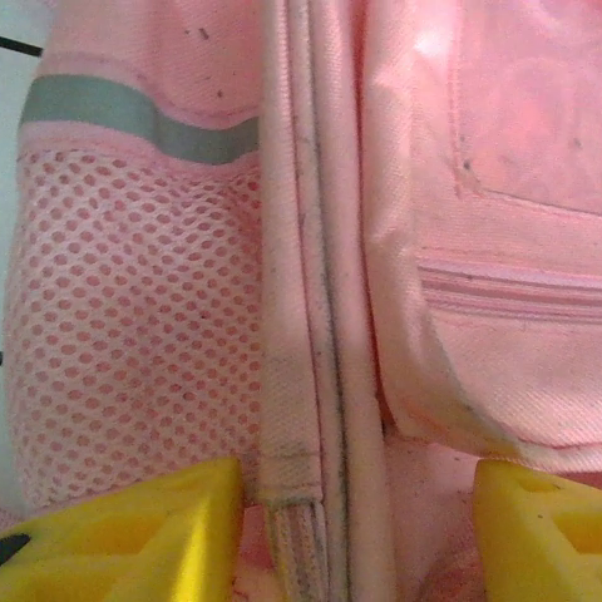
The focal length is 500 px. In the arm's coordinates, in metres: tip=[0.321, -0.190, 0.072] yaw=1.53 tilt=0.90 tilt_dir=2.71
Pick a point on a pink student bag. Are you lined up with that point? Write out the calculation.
Pink student bag: at (359, 250)
Going straight down, the gripper lands at: (357, 484)
Error right in the image: about -0.008 m
Error up in the image: about 0.040 m
Image right, in the arm's axes = (cos(yaw), sin(yaw)) = (cos(1.53), sin(1.53)) = (0.041, 0.999)
Image up, in the arm's axes = (-sin(yaw), cos(yaw)) = (-0.999, 0.041)
Move = error right * image right + error up * image up = -0.008 * (0.041, 0.999) + 0.040 * (-0.999, 0.041) = (-0.040, -0.006) m
Target = tip + move = (0.321, -0.190) + (-0.040, -0.006) = (0.281, -0.196) m
Length of the move = sqrt((-0.040)^2 + (-0.006)^2) = 0.040 m
Lined up (within 0.02 m)? 0.040 >= 0.02, so no
